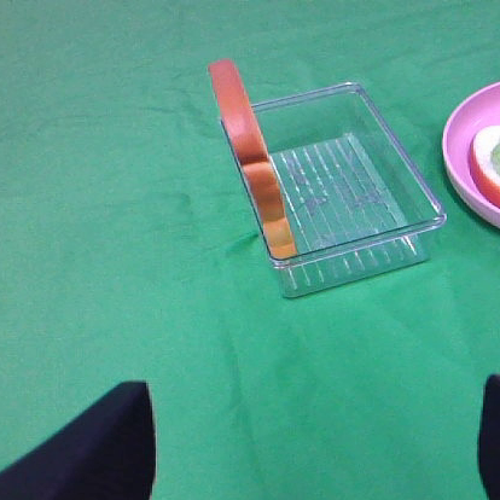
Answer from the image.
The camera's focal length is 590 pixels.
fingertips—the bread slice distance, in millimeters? The distance from the fingertips to the bread slice is 402 millimeters.
